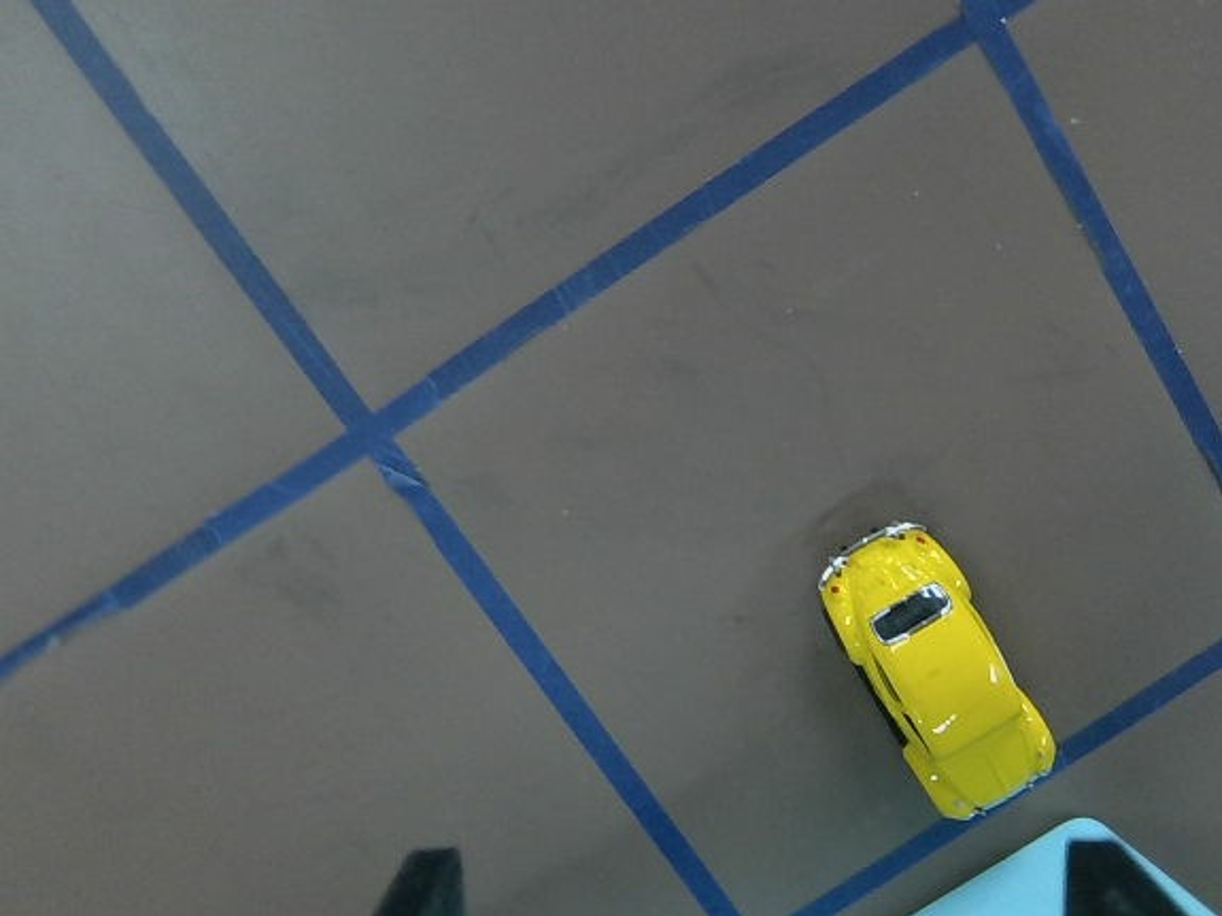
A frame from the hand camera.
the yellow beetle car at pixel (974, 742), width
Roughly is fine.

5 cm

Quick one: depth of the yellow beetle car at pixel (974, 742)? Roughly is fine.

33 cm

